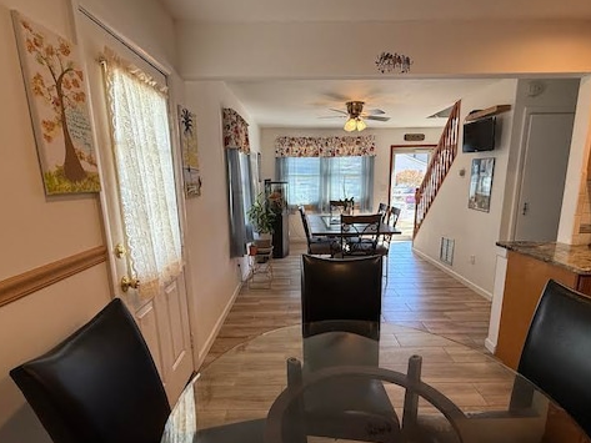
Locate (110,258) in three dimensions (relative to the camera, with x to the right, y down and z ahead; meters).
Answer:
(-0.77, 0.16, 1.34)

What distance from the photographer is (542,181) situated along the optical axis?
129 inches

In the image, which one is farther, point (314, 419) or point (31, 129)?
point (314, 419)

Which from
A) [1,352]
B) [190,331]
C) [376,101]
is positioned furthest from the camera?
[376,101]

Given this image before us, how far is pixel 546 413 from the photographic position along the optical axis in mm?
1104

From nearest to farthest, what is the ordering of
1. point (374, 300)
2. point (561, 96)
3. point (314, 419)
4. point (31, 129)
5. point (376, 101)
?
1. point (31, 129)
2. point (314, 419)
3. point (374, 300)
4. point (561, 96)
5. point (376, 101)

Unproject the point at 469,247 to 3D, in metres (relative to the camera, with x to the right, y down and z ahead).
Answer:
(2.22, 0.35, 4.02)

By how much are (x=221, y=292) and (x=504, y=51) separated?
9.77 ft

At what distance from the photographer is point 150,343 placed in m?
1.69

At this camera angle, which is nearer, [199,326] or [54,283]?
[54,283]

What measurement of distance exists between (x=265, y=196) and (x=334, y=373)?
15.1ft

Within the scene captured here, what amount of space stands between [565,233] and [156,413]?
9.43 feet

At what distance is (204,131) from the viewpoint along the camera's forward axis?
9.23 ft

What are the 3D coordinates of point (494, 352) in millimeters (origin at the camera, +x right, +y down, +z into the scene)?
(1629, 1084, 2508)

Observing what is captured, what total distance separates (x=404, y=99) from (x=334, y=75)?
7.87 ft

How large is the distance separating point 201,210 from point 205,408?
1.63 metres

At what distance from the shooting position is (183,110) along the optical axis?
225cm

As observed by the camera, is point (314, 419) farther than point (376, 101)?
No

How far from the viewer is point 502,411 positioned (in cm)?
123

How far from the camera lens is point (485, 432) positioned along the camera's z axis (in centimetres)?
111

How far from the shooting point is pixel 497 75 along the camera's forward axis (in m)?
2.20

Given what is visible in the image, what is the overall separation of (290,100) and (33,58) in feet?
11.7

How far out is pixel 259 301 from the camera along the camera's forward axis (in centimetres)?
368
